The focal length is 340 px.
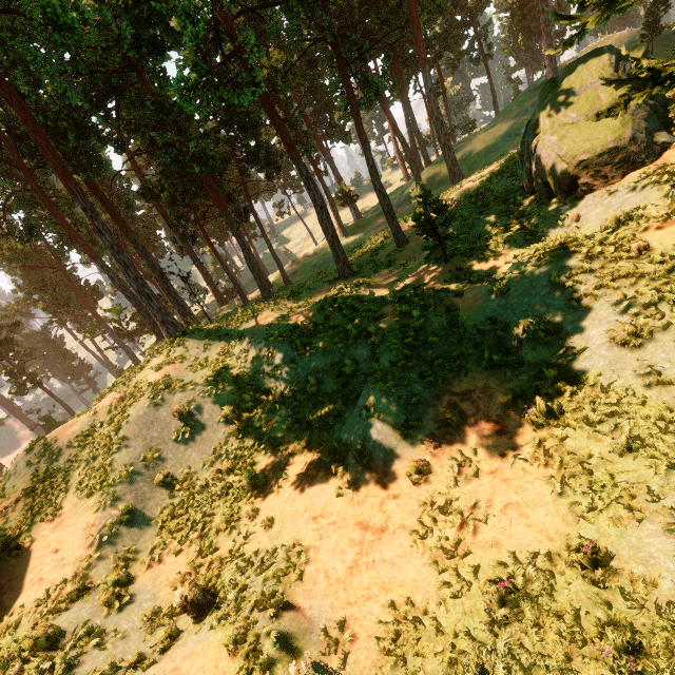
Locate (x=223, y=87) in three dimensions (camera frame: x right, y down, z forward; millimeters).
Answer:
(-10352, -22660, 30531)

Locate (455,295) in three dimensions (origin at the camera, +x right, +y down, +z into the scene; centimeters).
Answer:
(415, -147, 1191)

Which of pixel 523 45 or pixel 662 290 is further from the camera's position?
pixel 523 45

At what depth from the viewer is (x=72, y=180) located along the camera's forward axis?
48.6 ft

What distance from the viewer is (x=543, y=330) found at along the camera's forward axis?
852cm

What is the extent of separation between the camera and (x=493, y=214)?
615 inches

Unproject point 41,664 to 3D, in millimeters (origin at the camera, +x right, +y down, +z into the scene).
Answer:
(-5930, 6565, 6766)

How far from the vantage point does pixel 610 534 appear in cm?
493

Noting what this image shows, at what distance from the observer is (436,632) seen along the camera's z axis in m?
4.96

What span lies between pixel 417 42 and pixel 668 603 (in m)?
41.3

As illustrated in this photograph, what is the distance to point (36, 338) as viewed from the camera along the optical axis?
70.3 m

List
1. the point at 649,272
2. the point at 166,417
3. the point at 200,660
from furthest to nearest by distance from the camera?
the point at 166,417, the point at 649,272, the point at 200,660

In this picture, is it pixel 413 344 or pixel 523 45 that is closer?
pixel 413 344

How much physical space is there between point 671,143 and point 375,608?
14867 mm

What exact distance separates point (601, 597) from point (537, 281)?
23.9 feet

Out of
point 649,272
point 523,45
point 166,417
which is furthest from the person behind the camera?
point 523,45

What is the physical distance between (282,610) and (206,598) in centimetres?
212

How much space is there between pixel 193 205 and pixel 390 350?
34034mm

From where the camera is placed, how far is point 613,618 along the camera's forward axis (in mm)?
4047

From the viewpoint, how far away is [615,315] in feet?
23.8

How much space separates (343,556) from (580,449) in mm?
5012

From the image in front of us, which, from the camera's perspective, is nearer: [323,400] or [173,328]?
[323,400]

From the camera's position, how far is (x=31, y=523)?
37.8 feet
